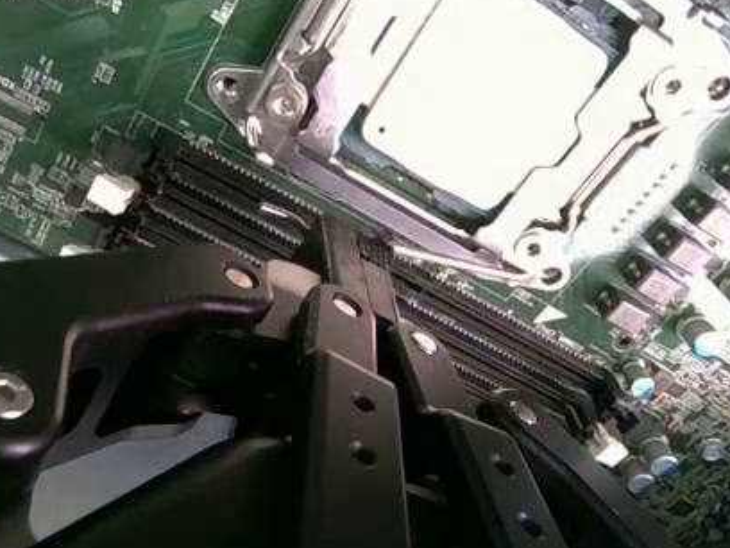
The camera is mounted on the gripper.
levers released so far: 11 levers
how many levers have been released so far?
11 levers have been released so far.
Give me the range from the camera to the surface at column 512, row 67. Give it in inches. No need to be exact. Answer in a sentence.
The distance from the camera to the surface at column 512, row 67 is 6 inches.
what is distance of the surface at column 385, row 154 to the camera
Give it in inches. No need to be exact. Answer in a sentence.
The distance from the camera to the surface at column 385, row 154 is 6 inches.
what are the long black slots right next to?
the metal cpu socket
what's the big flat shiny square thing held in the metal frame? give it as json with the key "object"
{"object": "cpu"}
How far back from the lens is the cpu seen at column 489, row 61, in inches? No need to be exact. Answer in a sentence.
From the viewpoint of this photo, the cpu seen at column 489, row 61 is 6 inches away.
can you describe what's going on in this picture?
a black robot gripper is reaching over a green circuit board, with its fingertips close together near a metal lever. there's a shiny processor in a metal socket frame, and a row of long dark slots runs alongside it. small electronic parts fill the right side of the board.
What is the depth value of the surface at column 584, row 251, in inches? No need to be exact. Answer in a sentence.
Measured from the camera, the surface at column 584, row 251 is 7 inches away.
